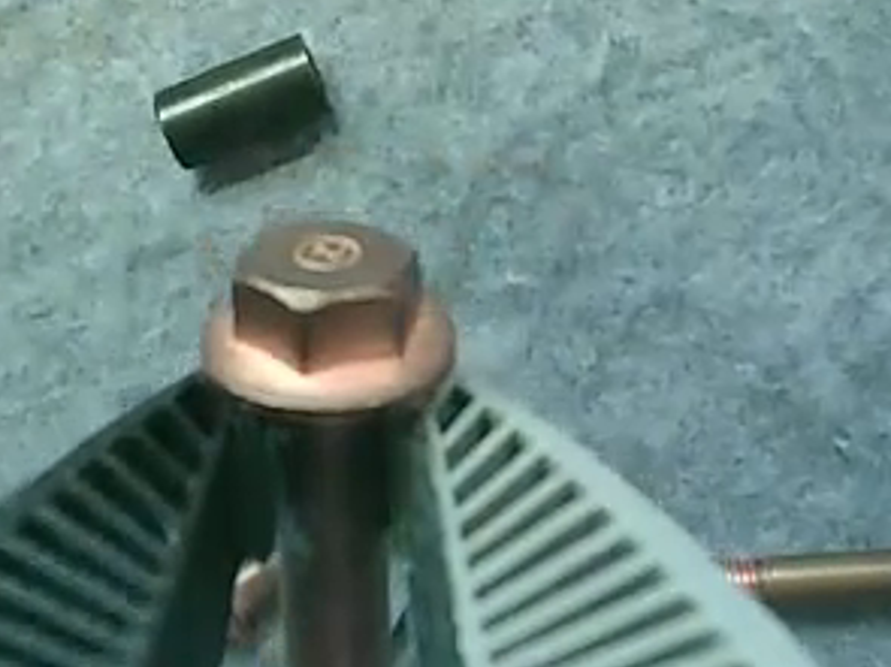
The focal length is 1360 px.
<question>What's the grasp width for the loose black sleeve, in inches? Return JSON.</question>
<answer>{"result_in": 0.7}</answer>
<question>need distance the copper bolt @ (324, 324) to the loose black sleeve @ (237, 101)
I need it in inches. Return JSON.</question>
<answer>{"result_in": 7.0}</answer>
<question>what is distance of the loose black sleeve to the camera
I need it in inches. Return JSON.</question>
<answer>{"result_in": 11.1}</answer>
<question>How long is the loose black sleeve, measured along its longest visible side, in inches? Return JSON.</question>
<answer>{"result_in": 1.4}</answer>
